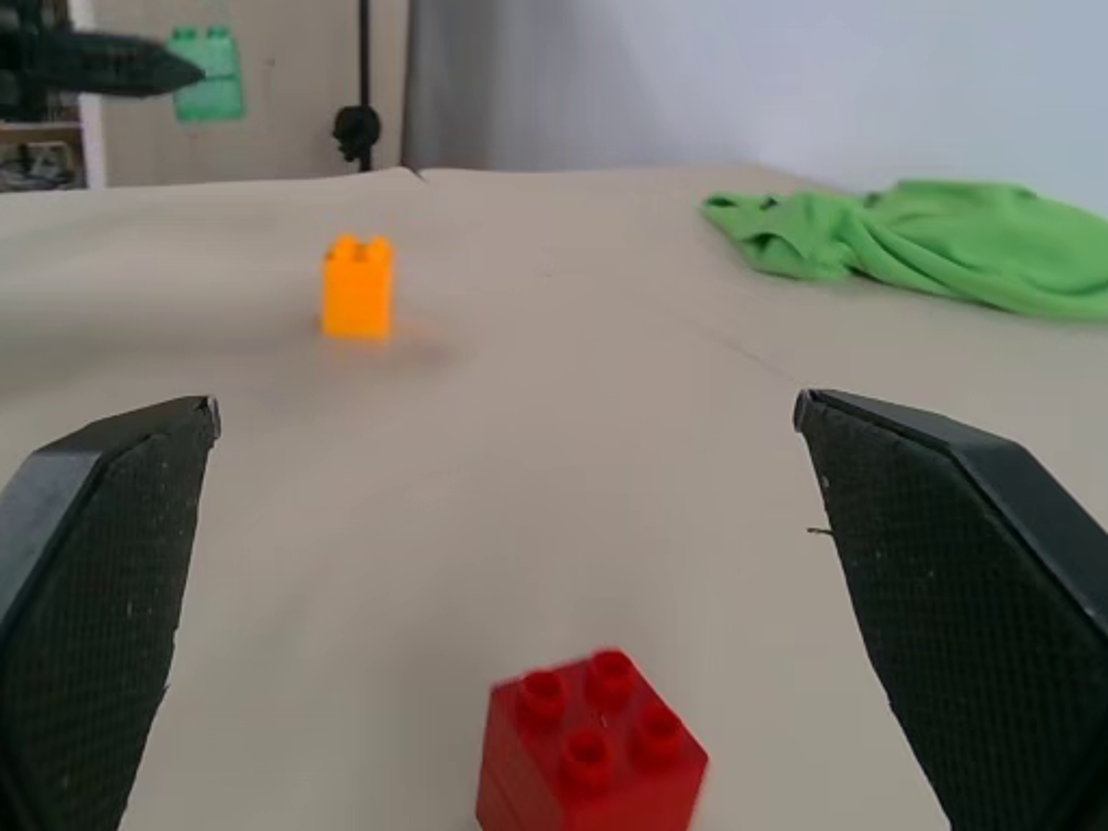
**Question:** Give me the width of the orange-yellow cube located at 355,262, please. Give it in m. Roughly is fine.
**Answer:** 0.03 meters

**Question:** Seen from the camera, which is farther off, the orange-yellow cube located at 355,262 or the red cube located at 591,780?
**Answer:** the orange-yellow cube

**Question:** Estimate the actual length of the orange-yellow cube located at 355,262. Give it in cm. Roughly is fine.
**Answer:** 5 centimeters

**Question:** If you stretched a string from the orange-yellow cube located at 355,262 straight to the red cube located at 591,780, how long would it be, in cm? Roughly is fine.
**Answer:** 30 centimeters

